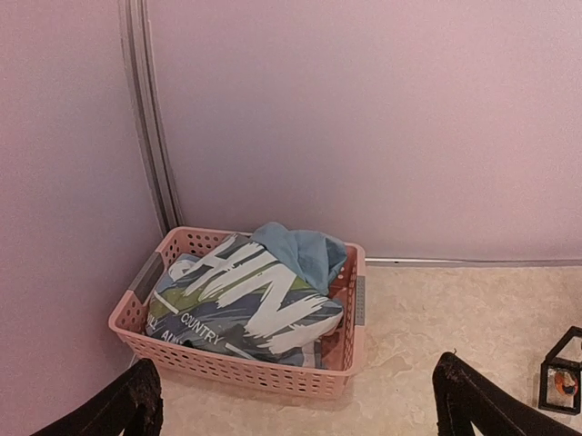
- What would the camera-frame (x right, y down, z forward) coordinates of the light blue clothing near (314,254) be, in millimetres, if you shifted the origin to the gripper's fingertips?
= (29, -3, 332)
